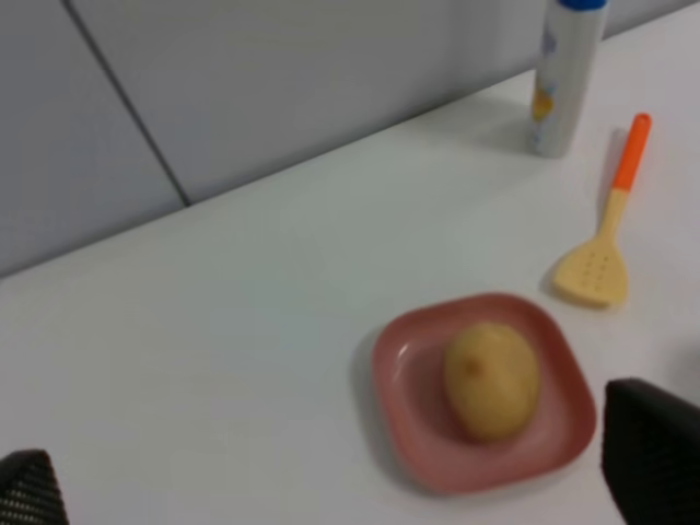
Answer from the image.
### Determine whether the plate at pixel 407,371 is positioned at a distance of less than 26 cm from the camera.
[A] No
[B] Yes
A

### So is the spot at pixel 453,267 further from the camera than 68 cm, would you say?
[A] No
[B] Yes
A

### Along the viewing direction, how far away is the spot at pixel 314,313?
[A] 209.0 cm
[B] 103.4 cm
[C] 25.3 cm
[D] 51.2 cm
D

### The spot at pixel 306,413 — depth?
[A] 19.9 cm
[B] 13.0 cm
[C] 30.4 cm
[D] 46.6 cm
D

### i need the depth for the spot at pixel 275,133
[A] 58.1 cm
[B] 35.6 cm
A

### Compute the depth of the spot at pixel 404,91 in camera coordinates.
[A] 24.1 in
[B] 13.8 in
A

